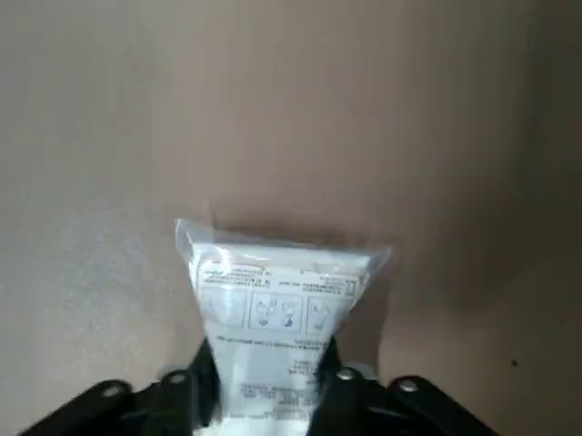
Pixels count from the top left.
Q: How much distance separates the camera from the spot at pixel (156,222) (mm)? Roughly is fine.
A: 157
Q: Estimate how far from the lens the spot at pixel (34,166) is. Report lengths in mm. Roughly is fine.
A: 156
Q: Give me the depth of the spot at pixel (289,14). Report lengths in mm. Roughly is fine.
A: 143
